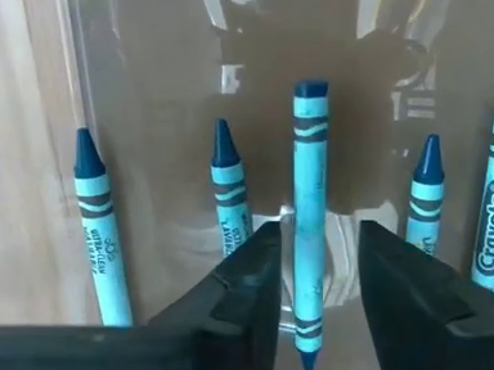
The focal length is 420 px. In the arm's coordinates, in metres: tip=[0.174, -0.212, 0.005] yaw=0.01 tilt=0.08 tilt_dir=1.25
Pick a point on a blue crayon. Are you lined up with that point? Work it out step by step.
Blue crayon: at (308, 211)
Going straight down, the gripper lands at: (322, 239)
Error right in the picture ≈ -0.004 m
Error up in the picture ≈ 0.008 m
Picture right, in the arm's axes = (cos(yaw), sin(yaw)) = (cos(0.01), sin(0.01)) = (1.000, 0.010)
Picture up, in the arm's axes = (-sin(yaw), cos(yaw)) = (-0.010, 1.000)
Move = error right * picture right + error up * picture up = -0.004 * (1.000, 0.010) + 0.008 * (-0.010, 1.000) = (-0.004, 0.008) m
New position = tip + move = (0.174, -0.212) + (-0.004, 0.008) = (0.170, -0.204) m
Length of the move = sqrt((-0.004)^2 + 0.008^2) = 0.009 m
Lined up (within 0.02 m)? 0.009 < 0.02, so yes
